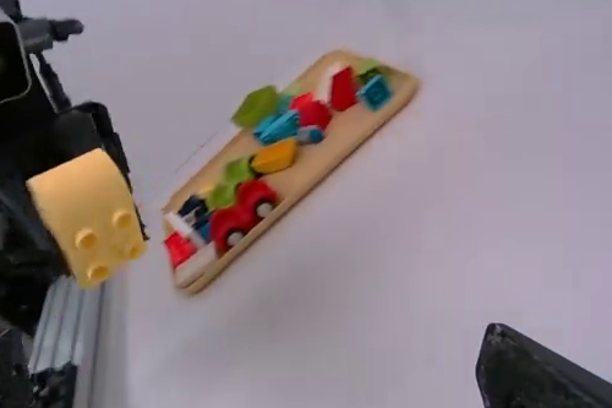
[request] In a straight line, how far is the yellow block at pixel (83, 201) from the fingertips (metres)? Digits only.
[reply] 0.114
